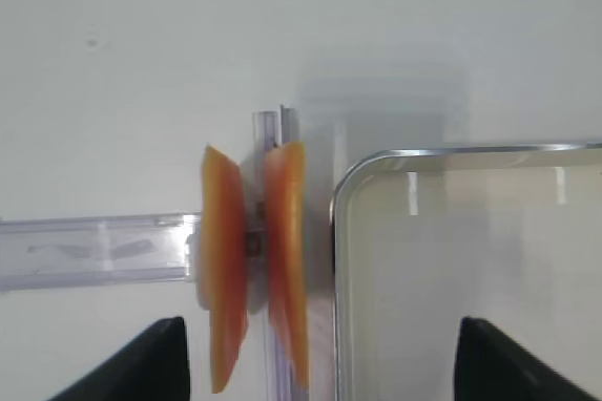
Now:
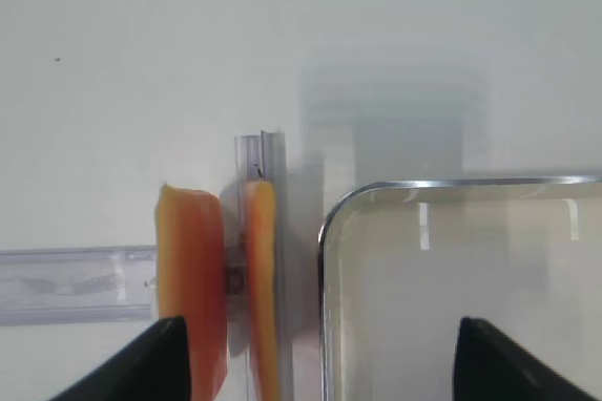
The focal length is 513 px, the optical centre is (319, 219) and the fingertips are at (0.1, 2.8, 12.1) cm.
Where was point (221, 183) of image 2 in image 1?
[240, 155]
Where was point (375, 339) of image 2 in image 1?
[380, 299]
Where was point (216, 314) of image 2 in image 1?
[241, 274]
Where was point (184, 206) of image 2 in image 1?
[223, 168]
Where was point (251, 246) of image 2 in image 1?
[276, 208]
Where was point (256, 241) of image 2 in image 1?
[285, 201]
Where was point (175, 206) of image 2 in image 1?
[218, 166]
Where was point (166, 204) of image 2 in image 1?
[210, 163]
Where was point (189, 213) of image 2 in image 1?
[226, 176]
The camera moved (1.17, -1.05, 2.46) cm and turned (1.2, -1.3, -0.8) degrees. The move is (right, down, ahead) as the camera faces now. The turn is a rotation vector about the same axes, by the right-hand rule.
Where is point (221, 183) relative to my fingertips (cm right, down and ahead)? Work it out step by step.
In image 1: (240, 155)
Lens distortion: small
Corrected for the turn = (240, 155) rotated by (-1.2, 1.3, 0.8) degrees = (253, 165)
Disparity in x = 253 - 221 = 32 px
Pixels from centre = 253 - 319 = -66 px
Depth = (focal length * move right - pixels from centre * move ahead) / disparity = (513 * 1.17 - (-66) * 2.46) / 32 = (600.21 - (-162.36)) / 32 = 762.57 / 32 = 23.8 cm
Right of the camera = (x - centre x) * depth / focal length = (221 - 319) * 23.8 / 513 = -4.5 cm
Down from the camera = (y - centre y) * depth / focal length = (183 - 219) * 23.8 / 513 = -1.7 cm
From the fingertips = (right, down, depth) - fingertips = (-4.5, -1.7, 23.8) - (0.1, 2.8, 12.1) = (-4.6, -4.5, 11.7) cm
Between the fingers? no
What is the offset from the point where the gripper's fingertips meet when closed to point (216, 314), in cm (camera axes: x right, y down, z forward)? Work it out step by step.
In image 1: (241, 274)
Lens distortion: small
Corrected for the turn = (241, 274) rotated by (-1.2, 1.3, 0.8) degrees = (252, 284)
Disparity in x = 252 - 216 = 36 px
Pixels from centre = 252 - 319 = -67 px
Depth = (focal length * move right - pixels from centre * move ahead) / disparity = (513 * 1.17 - (-67) * 2.46) / 36 = (600.21 - (-164.82)) / 36 = 765.03 / 36 = 21.3 cm
Right of the camera = (x - centre x) * depth / focal length = (216 - 319) * 21.3 / 513 = -4.3 cm
Down from the camera = (y - centre y) * depth / focal length = (314 - 219) * 21.3 / 513 = 3.9 cm
From the fingertips = (right, down, depth) - fingertips = (-4.3, 3.9, 21.3) - (0.1, 2.8, 12.1) = (-4.4, 1.1, 9.2) cm
Between the fingers? no
